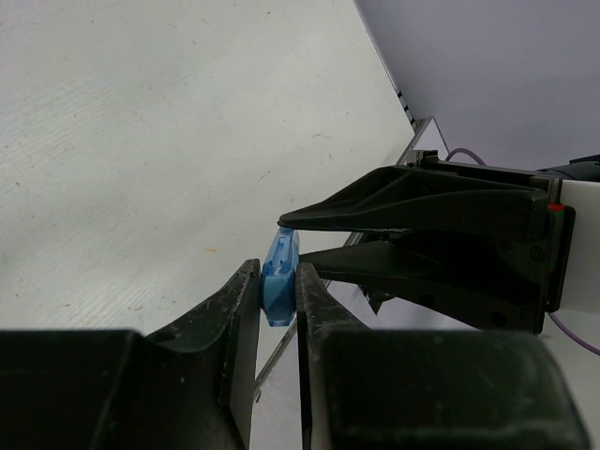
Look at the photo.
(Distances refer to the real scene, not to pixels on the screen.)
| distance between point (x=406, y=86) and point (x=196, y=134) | 19 in |
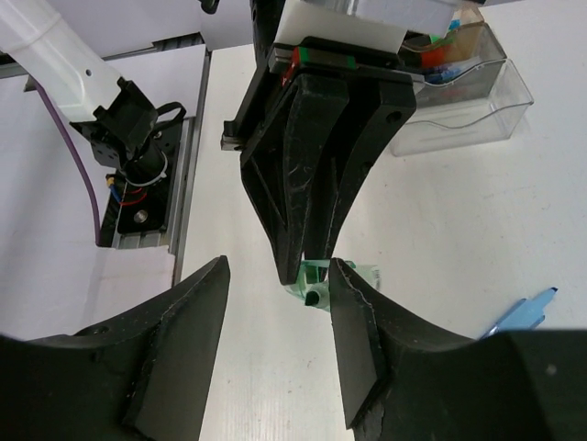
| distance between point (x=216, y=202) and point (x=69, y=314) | 9 in |
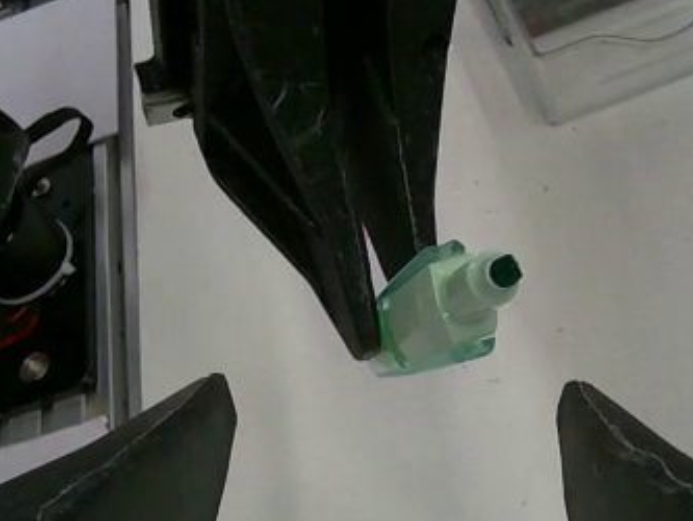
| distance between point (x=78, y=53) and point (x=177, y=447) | 25 in |
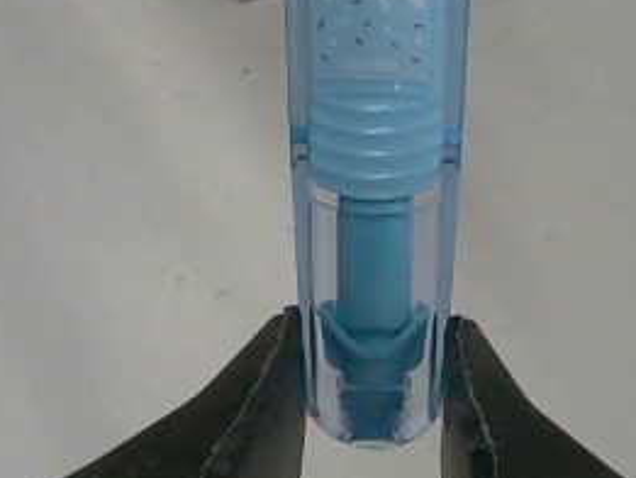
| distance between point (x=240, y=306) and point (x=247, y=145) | 3 in |
